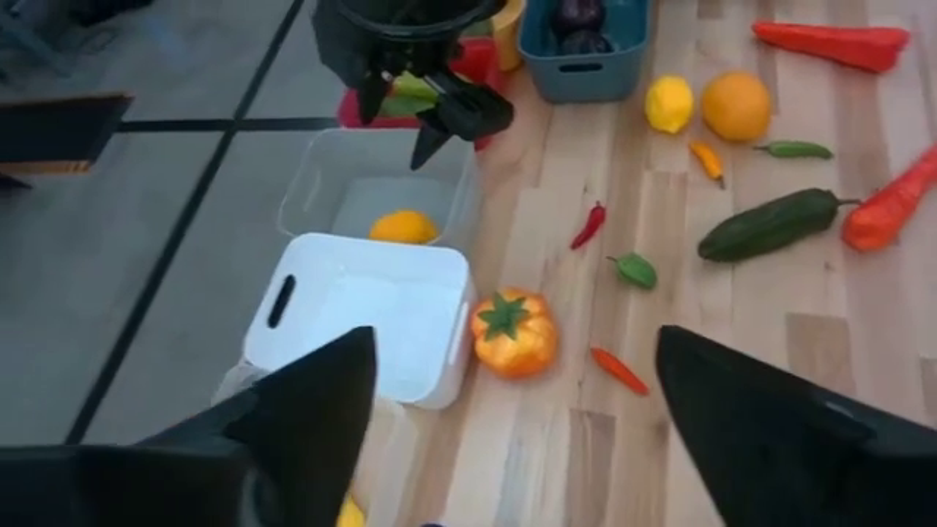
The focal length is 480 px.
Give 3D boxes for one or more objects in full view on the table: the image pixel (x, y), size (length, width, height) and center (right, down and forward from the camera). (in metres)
orange pumpkin: [514, 331], [0.071, 0.069, 0.064], [0.044, 0.068, 0.426] m
dark green cucumber: [784, 221], [0.134, 0.036, 0.033], [0.273, -0.029, 0.427] m
small green pepper: [633, 268], [0.043, 0.024, 0.022], [0.157, 0.009, 0.448] m
orange fruit: [737, 106], [0.064, 0.054, 0.052], [0.271, -0.151, 0.481] m

